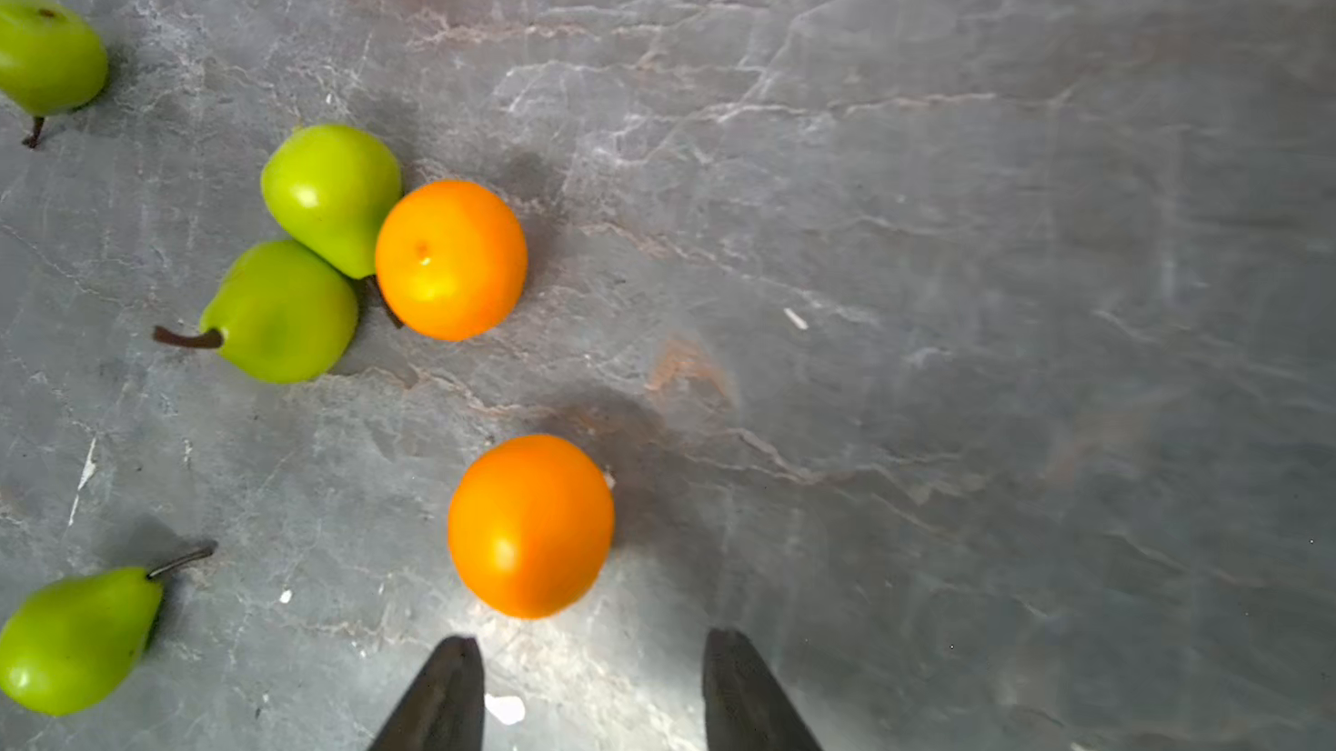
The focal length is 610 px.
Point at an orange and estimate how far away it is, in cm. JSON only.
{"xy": [532, 505], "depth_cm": 11.5}
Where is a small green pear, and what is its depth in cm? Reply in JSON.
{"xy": [72, 642], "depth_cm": 14.9}
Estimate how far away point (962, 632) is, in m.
0.114
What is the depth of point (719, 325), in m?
0.133
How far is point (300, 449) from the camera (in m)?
0.163
